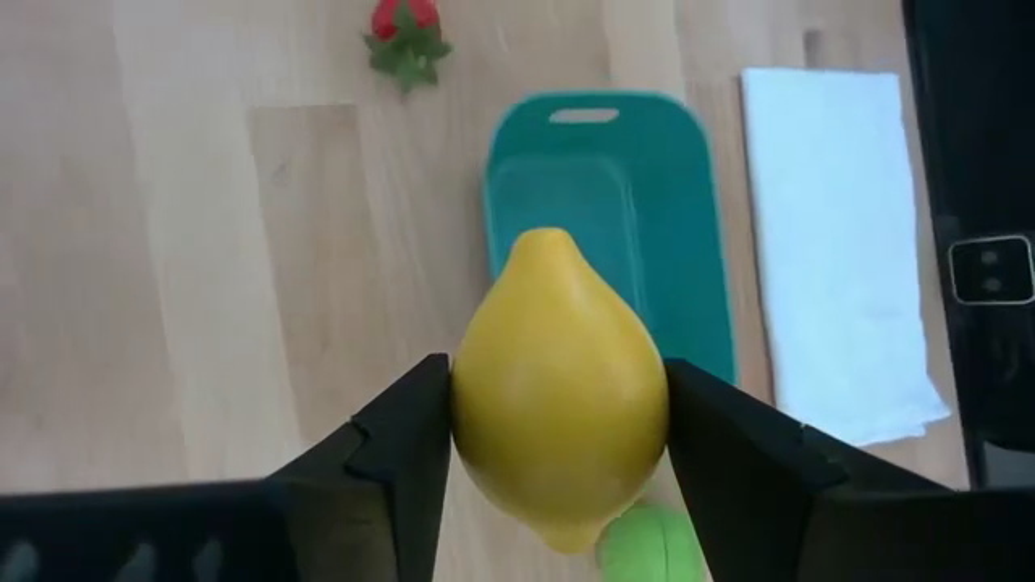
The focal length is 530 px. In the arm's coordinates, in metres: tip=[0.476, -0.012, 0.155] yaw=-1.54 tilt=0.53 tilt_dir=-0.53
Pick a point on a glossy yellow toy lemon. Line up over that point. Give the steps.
Glossy yellow toy lemon: pixel (557, 396)
Where the gripper would land: (570, 387)
Gap right in the picture: about -0.011 m
Gap up in the picture: about 0.000 m
Picture right, in the arm's axes = (cos(yaw), sin(yaw)) = (cos(-1.54), sin(-1.54)) = (0.031, -1.000)
Picture up, in the arm's axes = (-sin(yaw), cos(yaw)) = (1.000, 0.031)
Move = gap right * picture right + gap up * picture up = -0.011 * (0.031, -1.000) + 0.000 * (1.000, 0.031) = (0.000, 0.011) m
New position = tip + move = (0.476, -0.012) + (0.000, 0.011) = (0.476, -0.001) m
Distance to move = sqrt(0.000^2 + 0.011^2) = 0.011 m
Lined up already (within 0.02 m)? 0.011 < 0.02, so yes
